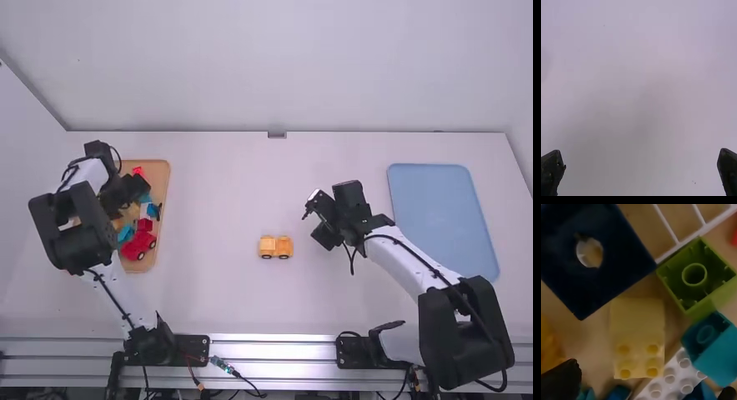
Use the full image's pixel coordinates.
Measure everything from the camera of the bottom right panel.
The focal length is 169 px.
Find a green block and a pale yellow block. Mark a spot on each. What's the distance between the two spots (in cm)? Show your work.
Green block: pixel (697, 276), depth ≈ 9.4 cm
Pale yellow block: pixel (637, 337), depth ≈ 9.8 cm
Gap in the image plane ≈ 4.8 cm
Depth gap = 9.8 − 9.4 = 0.4 cm
Straight-line distance = √(gap in the image plane² + depth gap²) = √(4.8² + 0.4²) = 4.8 cm
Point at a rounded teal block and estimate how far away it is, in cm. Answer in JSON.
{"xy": [719, 351], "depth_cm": 9.4}
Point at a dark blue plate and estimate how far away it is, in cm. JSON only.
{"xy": [605, 293], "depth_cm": 5.6}
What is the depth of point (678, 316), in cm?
11.6
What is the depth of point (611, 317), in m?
0.10
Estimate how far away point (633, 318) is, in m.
0.10
